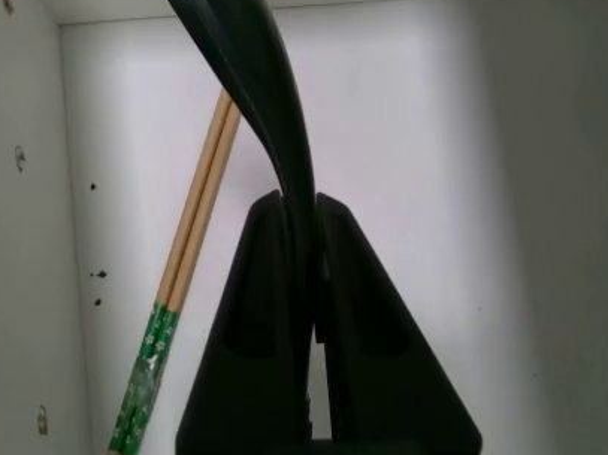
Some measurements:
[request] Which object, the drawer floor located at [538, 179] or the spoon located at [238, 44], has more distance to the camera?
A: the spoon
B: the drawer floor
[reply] B
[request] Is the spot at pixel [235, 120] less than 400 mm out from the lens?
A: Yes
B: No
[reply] A
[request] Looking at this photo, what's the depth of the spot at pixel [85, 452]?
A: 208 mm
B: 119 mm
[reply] A
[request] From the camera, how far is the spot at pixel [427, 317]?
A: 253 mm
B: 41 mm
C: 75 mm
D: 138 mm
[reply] A
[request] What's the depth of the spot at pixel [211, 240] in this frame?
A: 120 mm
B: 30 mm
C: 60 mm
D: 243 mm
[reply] D
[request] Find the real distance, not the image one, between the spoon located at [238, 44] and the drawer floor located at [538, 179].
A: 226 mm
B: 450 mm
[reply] A
